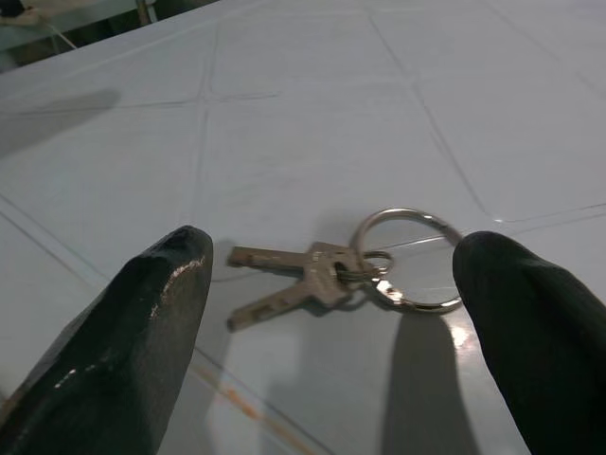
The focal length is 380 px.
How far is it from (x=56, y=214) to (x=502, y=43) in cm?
27.0

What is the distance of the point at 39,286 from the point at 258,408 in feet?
0.25

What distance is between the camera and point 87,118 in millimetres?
181

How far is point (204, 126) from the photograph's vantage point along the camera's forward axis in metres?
0.17

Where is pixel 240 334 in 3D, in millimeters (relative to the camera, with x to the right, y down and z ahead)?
(-18, 31, 106)

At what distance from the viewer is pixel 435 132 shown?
17.2 cm

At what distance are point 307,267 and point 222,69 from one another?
0.473 feet

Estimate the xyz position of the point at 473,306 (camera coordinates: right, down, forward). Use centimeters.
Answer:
(3.9, 1.9, 8.8)

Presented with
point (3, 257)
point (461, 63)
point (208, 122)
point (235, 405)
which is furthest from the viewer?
point (461, 63)

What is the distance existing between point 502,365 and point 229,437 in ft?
0.20

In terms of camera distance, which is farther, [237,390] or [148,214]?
[148,214]

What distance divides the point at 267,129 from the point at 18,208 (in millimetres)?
100

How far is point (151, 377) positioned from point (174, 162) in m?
0.11

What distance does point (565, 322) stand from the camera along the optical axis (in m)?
0.06

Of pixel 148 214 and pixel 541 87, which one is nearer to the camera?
pixel 148 214

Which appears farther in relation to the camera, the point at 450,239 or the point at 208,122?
the point at 208,122

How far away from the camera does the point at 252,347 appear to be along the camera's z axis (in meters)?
0.10

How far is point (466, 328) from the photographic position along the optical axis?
4.15 inches

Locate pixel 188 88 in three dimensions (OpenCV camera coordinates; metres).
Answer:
(-0.059, -0.068, 0.196)

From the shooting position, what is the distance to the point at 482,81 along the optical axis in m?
0.21

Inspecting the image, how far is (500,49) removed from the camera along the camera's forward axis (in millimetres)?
241

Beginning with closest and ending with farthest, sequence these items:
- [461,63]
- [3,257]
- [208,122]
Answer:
[3,257]
[208,122]
[461,63]

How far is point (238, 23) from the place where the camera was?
0.26 metres
